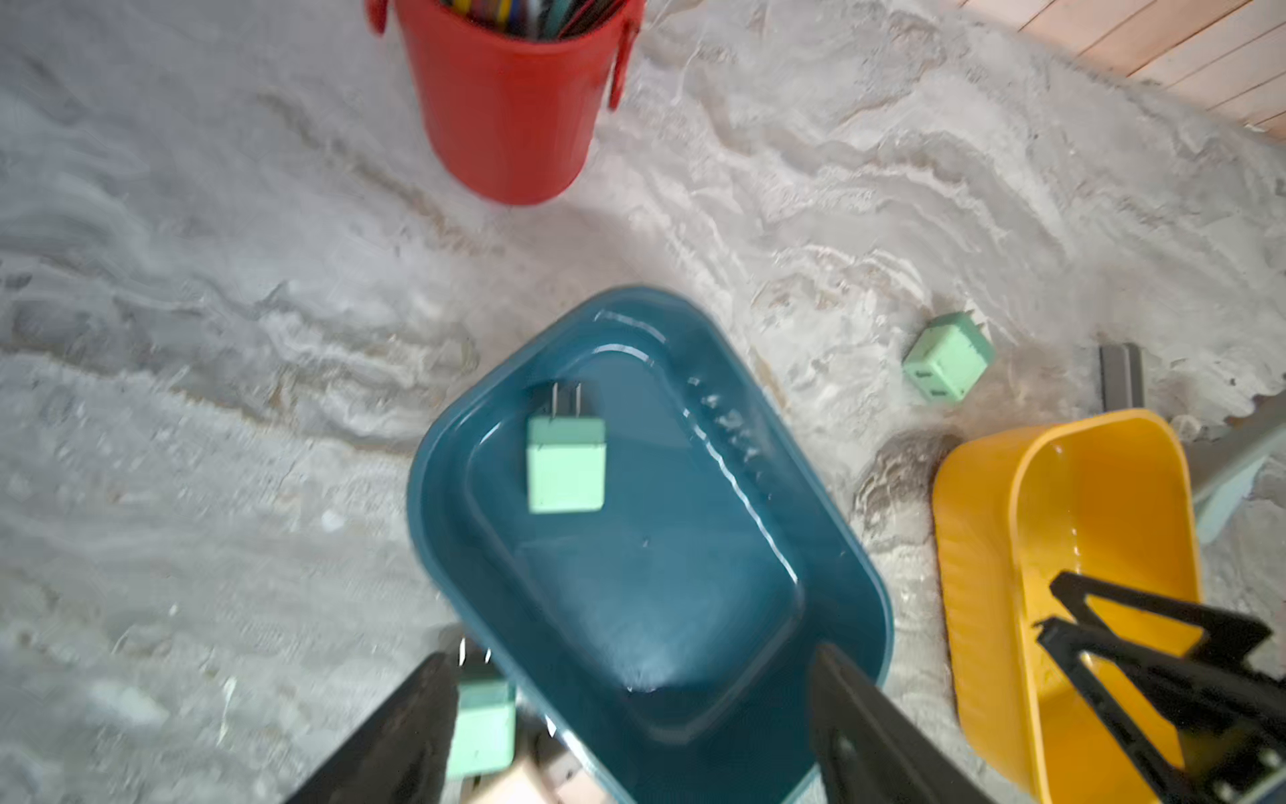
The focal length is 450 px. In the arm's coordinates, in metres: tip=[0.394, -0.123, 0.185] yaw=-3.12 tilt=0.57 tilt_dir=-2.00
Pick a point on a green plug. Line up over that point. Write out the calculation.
Green plug: pixel (564, 463)
Going straight down, the gripper lands at: (554, 515)
Gap right in the picture ≈ 0.002 m
Gap up in the picture ≈ 0.029 m
Picture right, in the arm's axes = (cos(yaw), sin(yaw)) = (cos(-3.12), sin(-3.12)) = (-1.000, -0.022)
Picture up, in the arm's axes = (-sin(yaw), cos(yaw)) = (0.022, -1.000)
Move = gap right × picture right + gap up × picture up = 0.002 × (-1.000, -0.022) + 0.029 × (0.022, -1.000) = (-0.001, -0.029) m
Target = tip + move = (0.394, -0.123) + (-0.001, -0.029) = (0.393, -0.152) m
Distance to move = √((-0.001)² + (-0.029)²) = 0.029 m
Lined up to begin with (within 0.02 m)? 0.029 ≥ 0.02, so no
